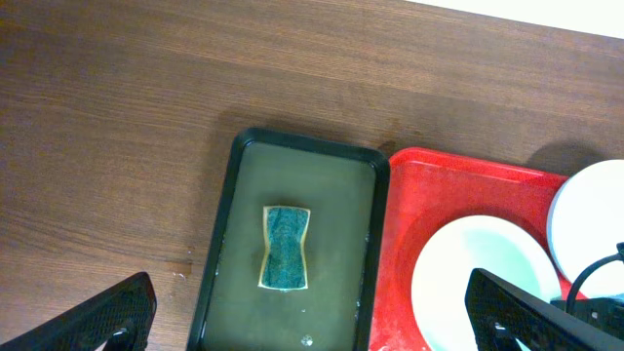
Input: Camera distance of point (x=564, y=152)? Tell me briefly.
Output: About 44.9cm.
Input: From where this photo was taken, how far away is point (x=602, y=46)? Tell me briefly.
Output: 49.3cm or so.
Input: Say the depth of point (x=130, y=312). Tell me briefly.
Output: 8.3cm from the camera.
